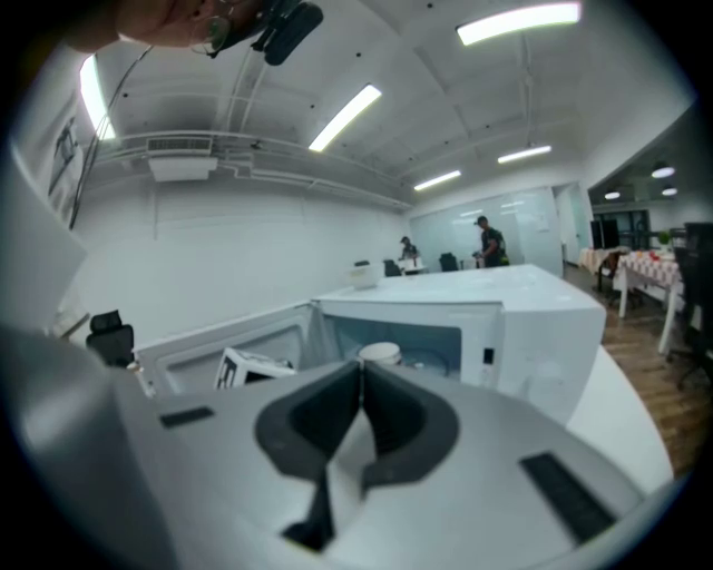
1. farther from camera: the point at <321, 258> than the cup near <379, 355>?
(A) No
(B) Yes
B
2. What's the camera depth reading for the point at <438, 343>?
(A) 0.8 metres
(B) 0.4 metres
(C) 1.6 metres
B
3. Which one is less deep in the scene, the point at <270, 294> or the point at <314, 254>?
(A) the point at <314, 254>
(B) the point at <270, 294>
B
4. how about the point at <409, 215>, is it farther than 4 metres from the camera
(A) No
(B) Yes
B
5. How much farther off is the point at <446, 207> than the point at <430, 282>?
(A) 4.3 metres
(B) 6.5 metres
A
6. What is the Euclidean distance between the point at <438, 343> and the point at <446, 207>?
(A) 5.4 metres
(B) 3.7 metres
A
